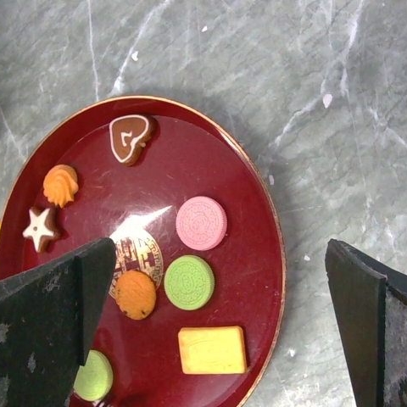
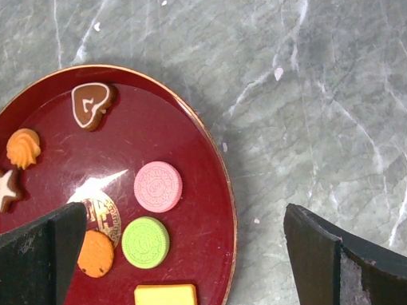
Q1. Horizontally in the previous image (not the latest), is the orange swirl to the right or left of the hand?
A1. left

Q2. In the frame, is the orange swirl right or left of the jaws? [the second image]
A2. left

